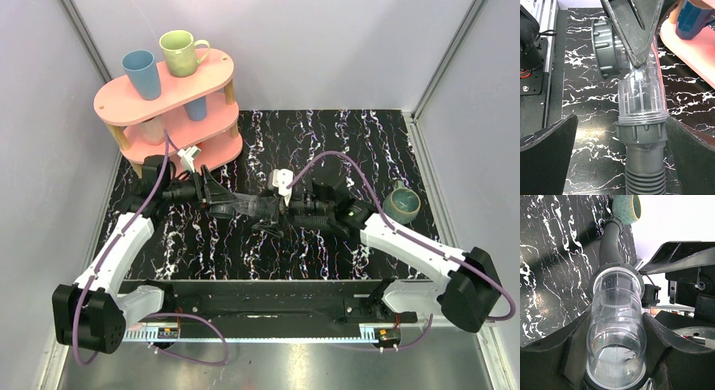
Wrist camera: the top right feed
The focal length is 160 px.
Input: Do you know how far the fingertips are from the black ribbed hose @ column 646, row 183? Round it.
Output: roughly 7 cm
